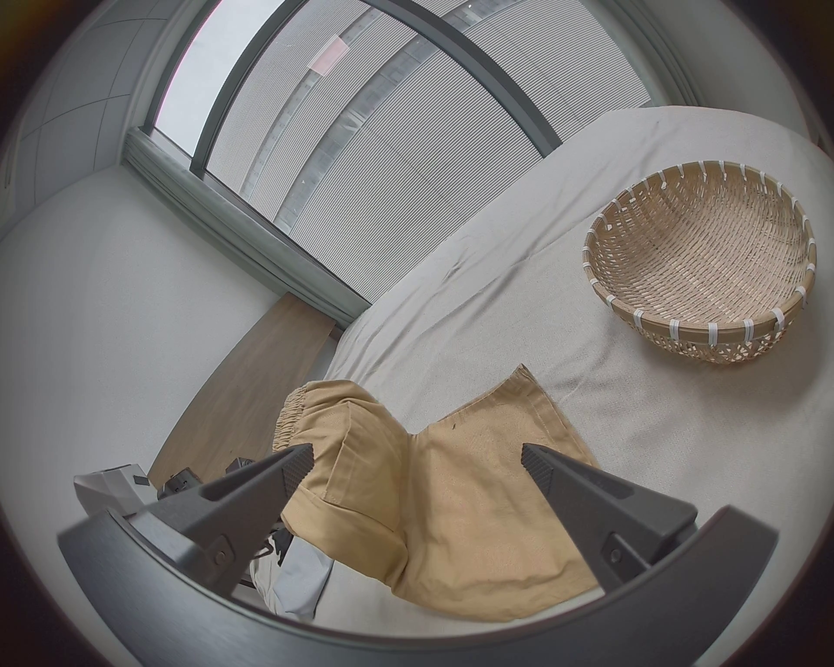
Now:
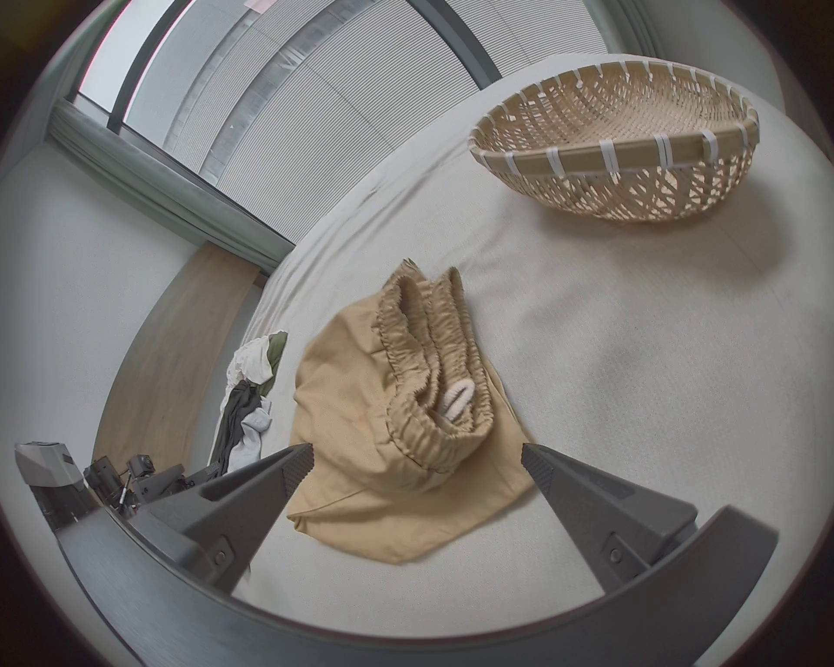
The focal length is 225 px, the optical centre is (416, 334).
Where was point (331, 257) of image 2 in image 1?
[422, 333]
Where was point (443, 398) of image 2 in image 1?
hidden
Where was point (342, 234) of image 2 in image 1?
[430, 310]
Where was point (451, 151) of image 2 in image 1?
[539, 239]
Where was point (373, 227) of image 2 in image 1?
[469, 312]
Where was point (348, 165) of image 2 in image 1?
[423, 232]
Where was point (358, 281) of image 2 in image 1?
[461, 369]
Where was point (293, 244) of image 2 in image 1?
[369, 303]
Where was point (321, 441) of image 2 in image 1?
[462, 534]
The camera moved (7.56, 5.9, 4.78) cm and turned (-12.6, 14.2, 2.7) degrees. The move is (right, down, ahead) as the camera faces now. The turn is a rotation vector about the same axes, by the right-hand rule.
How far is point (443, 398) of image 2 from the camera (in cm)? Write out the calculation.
In image 1: hidden, so can't triangulate
Depth ~ 13.5 cm
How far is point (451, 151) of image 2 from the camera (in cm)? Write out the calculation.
In image 1: (539, 239)
Lens distortion: too large to triangulate
Depth ~ 37.6 cm
